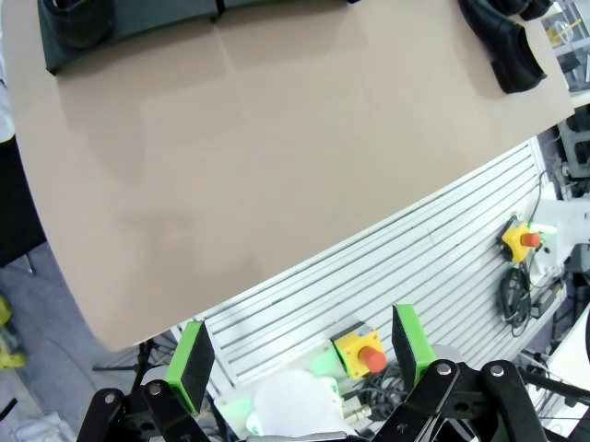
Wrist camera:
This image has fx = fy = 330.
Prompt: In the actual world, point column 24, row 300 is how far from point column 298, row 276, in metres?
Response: 1.216 metres

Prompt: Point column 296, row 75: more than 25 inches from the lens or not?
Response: no

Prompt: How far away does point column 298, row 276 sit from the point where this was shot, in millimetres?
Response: 582 millimetres

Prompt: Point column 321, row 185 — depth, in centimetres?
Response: 44.0 centimetres

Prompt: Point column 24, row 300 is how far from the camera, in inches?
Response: 40.0 inches

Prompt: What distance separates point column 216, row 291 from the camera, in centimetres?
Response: 40.1 centimetres

